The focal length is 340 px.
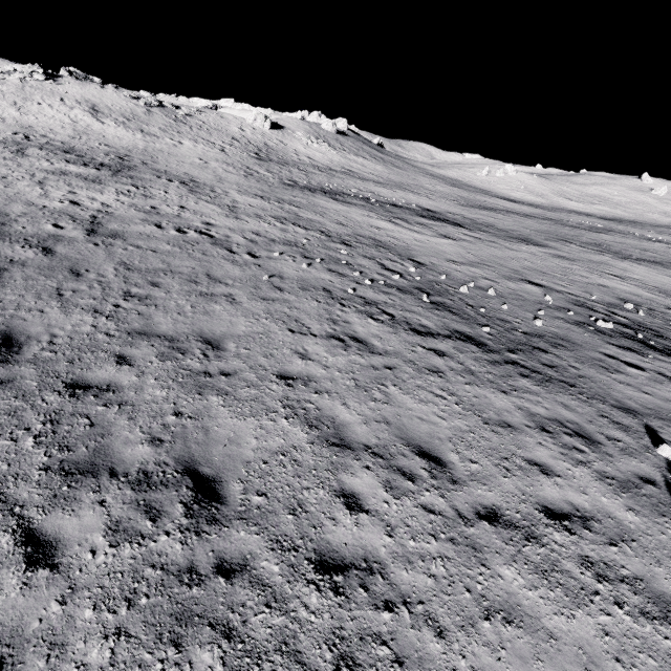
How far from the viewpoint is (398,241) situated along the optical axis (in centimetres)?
2114

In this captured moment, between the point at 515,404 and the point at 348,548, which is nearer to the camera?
the point at 348,548

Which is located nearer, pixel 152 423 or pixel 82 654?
pixel 82 654

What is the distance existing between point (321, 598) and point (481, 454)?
4152 millimetres

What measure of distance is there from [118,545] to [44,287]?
338 inches

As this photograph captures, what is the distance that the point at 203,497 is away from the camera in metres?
5.11

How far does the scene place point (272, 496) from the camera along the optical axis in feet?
17.5

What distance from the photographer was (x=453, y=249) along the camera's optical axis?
22.0m

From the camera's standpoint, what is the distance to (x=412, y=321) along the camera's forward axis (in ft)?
38.2

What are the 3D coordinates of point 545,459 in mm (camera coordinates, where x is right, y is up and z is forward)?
(4366, -2581, 6969)

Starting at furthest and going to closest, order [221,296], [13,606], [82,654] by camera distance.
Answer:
[221,296] → [13,606] → [82,654]

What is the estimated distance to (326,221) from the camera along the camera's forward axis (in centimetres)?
2214

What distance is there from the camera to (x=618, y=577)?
511cm

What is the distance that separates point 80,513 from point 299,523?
119 inches

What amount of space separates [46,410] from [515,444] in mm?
9170

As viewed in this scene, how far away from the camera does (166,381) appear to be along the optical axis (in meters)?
7.16

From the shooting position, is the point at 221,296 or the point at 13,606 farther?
the point at 221,296

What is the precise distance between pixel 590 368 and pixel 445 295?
5748 mm

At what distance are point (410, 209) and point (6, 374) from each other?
3287 centimetres

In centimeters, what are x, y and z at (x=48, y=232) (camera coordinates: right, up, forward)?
(-1113, 401, 1302)

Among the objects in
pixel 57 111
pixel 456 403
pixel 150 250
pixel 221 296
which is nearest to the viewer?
pixel 456 403

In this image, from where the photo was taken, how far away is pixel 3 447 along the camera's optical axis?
525cm

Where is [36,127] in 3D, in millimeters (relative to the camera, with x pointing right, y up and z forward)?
(-27267, 18958, 30562)
